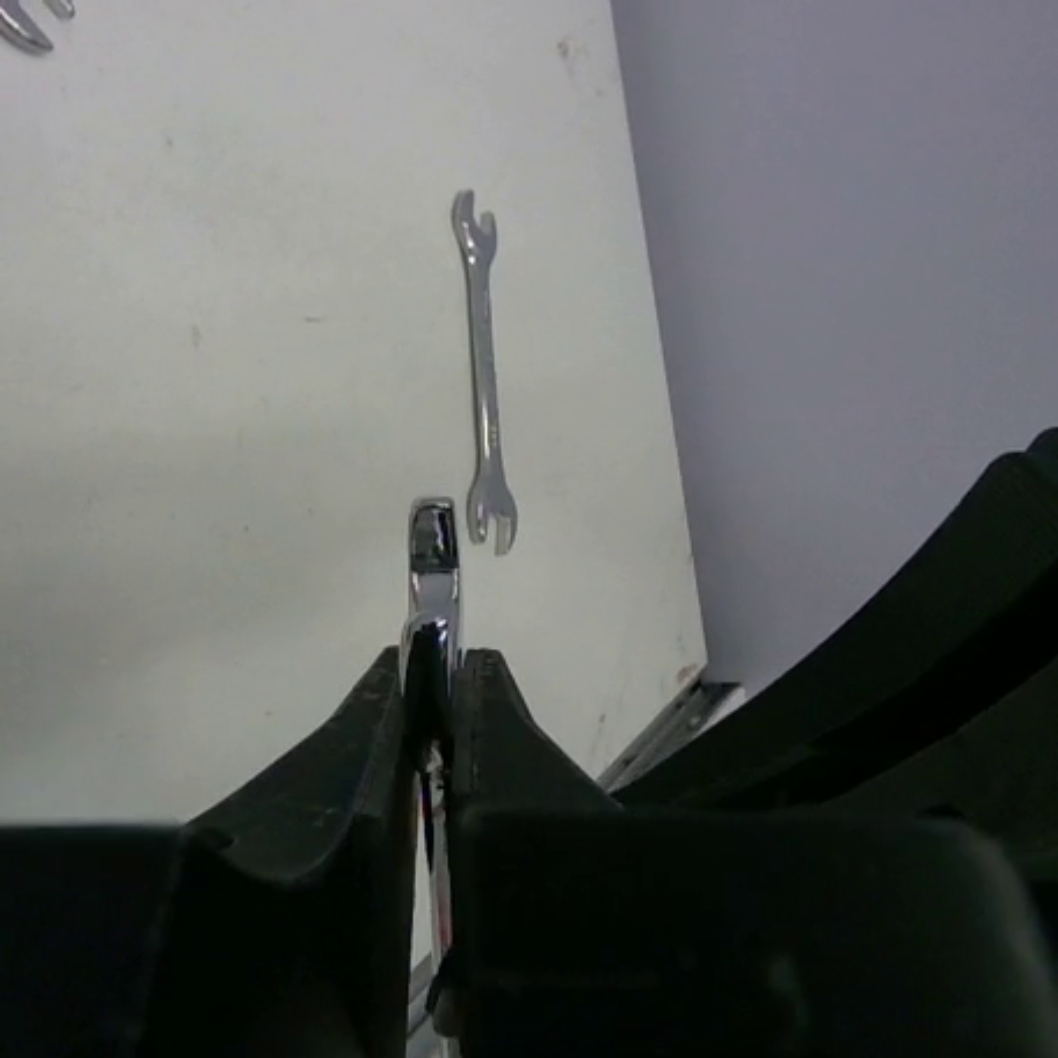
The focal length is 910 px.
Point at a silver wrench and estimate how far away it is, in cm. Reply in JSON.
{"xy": [493, 499], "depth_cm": 45.7}
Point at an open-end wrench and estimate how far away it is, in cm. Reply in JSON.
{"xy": [38, 45], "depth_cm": 26.1}
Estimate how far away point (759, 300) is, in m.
0.694
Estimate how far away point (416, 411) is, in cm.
41.1
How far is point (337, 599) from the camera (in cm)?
35.7
